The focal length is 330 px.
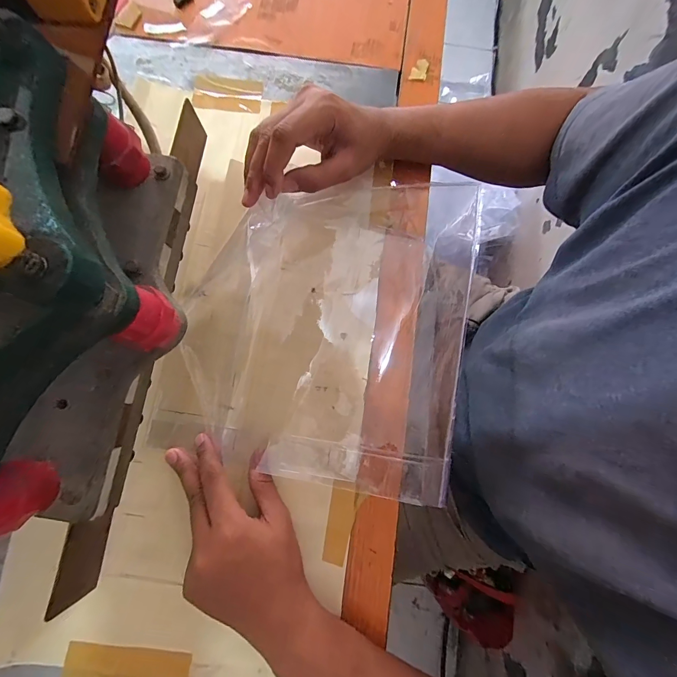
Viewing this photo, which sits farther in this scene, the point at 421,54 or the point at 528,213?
the point at 528,213

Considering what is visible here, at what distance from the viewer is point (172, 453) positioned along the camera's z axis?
31.1cm

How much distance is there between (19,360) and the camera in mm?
150

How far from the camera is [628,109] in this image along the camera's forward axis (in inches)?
10.40

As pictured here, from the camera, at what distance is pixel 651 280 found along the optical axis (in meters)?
0.212

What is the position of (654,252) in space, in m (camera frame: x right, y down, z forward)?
(0.209, -0.057, 0.215)

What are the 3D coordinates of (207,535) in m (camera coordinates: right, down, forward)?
(-0.100, 0.151, 0.250)

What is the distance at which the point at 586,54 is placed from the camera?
36.13 inches

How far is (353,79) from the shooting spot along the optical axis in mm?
399

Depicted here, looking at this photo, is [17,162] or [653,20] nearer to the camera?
[17,162]

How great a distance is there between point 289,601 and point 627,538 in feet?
0.779

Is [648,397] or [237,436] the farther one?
[237,436]

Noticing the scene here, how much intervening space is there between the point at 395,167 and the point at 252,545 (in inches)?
15.63

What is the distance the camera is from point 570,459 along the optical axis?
0.251m

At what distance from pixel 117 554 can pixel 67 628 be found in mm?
67

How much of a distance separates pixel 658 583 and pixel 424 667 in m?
1.101

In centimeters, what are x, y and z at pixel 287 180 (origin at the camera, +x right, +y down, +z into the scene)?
(-4.6, -14.1, 29.1)

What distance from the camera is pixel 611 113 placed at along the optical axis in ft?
0.935

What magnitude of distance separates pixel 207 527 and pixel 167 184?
0.266 m

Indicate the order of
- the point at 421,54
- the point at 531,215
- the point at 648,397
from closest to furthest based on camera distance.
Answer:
the point at 648,397 < the point at 421,54 < the point at 531,215

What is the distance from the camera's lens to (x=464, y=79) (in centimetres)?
143.2

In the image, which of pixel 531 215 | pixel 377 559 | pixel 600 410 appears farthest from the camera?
pixel 531 215

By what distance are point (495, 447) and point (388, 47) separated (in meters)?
0.498
